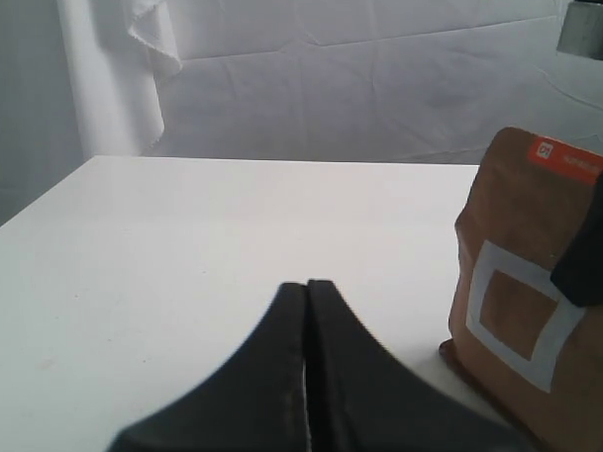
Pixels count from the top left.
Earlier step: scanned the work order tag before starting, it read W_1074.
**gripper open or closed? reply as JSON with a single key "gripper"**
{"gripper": "closed"}

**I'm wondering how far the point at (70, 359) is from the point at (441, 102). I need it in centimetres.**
Around 74.7 cm.

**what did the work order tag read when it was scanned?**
The work order tag read W_1074.

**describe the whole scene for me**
A mostly empty white work surface with pale, wrinkled sheeting behind it. A brown package-like object with a pale square outline and a small red-orange mark is at the right, next to some black and grey parts. Dark, tapered gripper fingers point up from the bottom centre.

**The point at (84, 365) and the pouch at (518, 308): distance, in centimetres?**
That's roughly 30.8 cm.

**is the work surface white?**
Yes, it's white.

